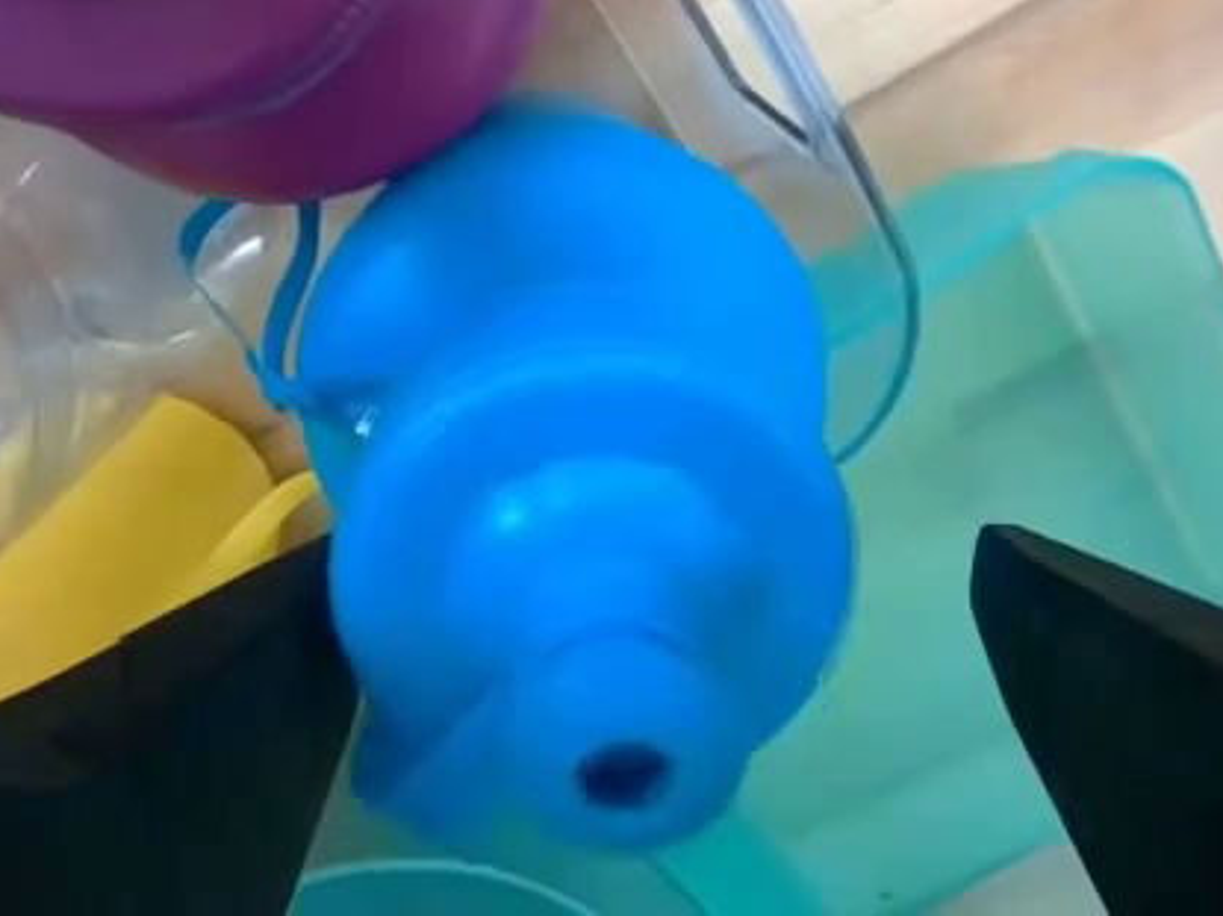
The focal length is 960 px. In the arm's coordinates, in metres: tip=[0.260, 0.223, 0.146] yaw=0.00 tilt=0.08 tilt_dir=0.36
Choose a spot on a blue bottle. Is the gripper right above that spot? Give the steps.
Blue bottle: pixel (596, 546)
Going straight down, the gripper lands at: (592, 278)
Offset right in the image: about -0.012 m
Offset up in the image: about 0.017 m, after correcting for the viewing angle (in raw pixels, the point is below the landing spot)
Image right, in the arm's axes = (cos(yaw), sin(yaw)) = (cos(0.00), sin(0.00)) = (1.000, 0.000)
Image up, in the arm's axes = (-sin(yaw), cos(yaw)) = (0.000, 1.000)
Move = offset right * image right + offset up * image up = -0.012 * (1.000, 0.000) + 0.017 * (0.000, 1.000) = (-0.012, 0.017) m
Goal = tip + move = (0.260, 0.223) + (-0.012, 0.017) = (0.248, 0.240) m
Length of the move = sqrt((-0.012)^2 + 0.017^2) = 0.021 m
Lined up (within 0.02 m)? 0.021 >= 0.02, so no
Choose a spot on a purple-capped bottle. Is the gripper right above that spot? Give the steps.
Purple-capped bottle: pixel (254, 16)
Going straight down, the gripper lands at: (592, 278)
Offset right in the image: about -0.036 m
Offset up in the image: about 0.057 m
Image right, in the arm's axes = (cos(yaw), sin(yaw)) = (cos(0.00), sin(0.00)) = (1.000, 0.000)
Image up, in the arm's axes = (-sin(yaw), cos(yaw)) = (0.000, 1.000)
Move = offset right * image right + offset up * image up = -0.036 * (1.000, 0.000) + 0.057 * (0.000, 1.000) = (-0.036, 0.057) m
Goal = tip + move = (0.260, 0.223) + (-0.036, 0.057) = (0.224, 0.280) m
Length of the move = sqrt((-0.036)^2 + 0.057^2) = 0.067 m
Lined up (within 0.02 m)? 0.067 >= 0.02, so no
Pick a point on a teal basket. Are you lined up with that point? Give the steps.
Teal basket: pixel (1088, 428)
Going straight down, the gripper lands at: (592, 278)
Offset right in the image: about 0.151 m
Offset up in the image: about -0.049 m
Image right, in the arm's axes = (cos(yaw), sin(yaw)) = (cos(0.00), sin(0.00)) = (1.000, 0.000)
Image up, in the arm's axes = (-sin(yaw), cos(yaw)) = (0.000, 1.000)
Move = offset right * image right + offset up * image up = 0.151 * (1.000, 0.000) + (-0.049) * (0.000, 1.000) = (0.151, -0.049) m
Goal = tip + move = (0.260, 0.223) + (0.151, -0.049) = (0.411, 0.174) m
Length of the move = sqrt(0.151^2 + (-0.049)^2) = 0.159 m
Lined up (within 0.02 m)? 0.159 >= 0.02, so no
